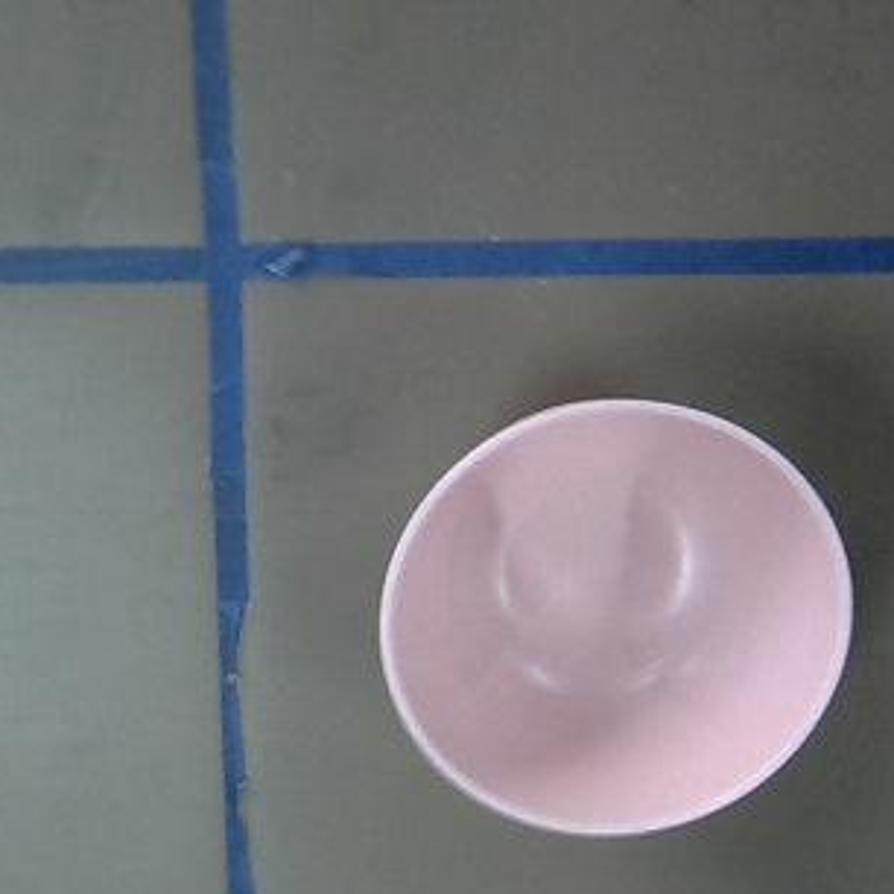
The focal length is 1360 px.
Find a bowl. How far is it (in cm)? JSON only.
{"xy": [614, 606], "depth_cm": 39.6}
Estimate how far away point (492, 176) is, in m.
0.362
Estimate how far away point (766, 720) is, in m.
0.362
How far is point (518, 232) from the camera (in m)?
0.366
